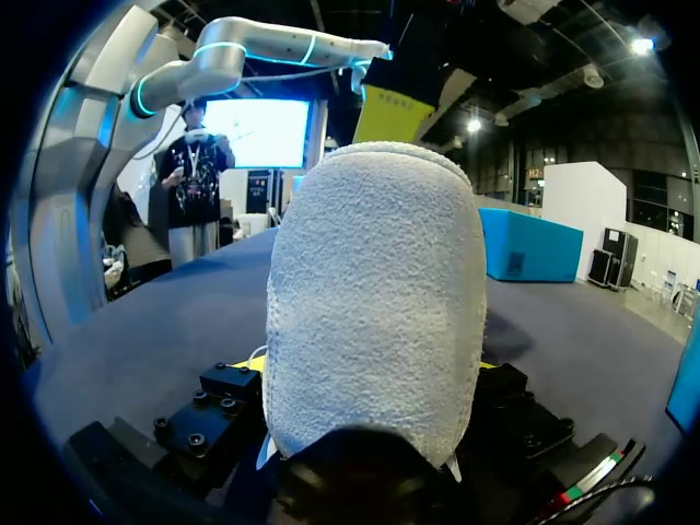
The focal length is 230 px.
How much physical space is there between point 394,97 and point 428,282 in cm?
6.9

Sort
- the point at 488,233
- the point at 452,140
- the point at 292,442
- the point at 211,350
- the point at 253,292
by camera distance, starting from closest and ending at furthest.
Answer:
1. the point at 292,442
2. the point at 211,350
3. the point at 253,292
4. the point at 488,233
5. the point at 452,140

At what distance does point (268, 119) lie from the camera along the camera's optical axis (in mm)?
1512

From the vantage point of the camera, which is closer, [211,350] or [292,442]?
[292,442]

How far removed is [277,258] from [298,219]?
0.01m

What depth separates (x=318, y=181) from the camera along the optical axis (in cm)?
6.4

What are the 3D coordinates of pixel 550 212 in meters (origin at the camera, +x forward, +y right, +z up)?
(4.056, 4.425, 1.339)

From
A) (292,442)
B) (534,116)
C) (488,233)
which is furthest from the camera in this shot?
(534,116)

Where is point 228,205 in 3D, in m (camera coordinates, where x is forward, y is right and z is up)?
(3.145, -2.209, 1.030)

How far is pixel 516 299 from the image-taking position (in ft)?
1.04

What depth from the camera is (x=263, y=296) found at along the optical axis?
27.4 cm

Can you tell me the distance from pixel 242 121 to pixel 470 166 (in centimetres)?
682.6

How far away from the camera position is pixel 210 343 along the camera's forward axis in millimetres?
163

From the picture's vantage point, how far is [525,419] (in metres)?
0.05

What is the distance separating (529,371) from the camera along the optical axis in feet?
0.49

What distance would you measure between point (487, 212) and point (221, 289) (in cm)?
52.4

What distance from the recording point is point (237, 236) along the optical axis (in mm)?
3572

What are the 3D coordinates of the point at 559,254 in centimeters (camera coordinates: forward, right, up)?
(39.7, 45.6, 3.4)

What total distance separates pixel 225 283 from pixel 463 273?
33.7 centimetres

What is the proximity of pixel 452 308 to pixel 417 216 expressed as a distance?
0.03m

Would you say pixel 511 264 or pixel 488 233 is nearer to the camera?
pixel 511 264

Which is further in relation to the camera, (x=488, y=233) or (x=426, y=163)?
(x=488, y=233)

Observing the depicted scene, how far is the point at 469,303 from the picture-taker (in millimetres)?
60
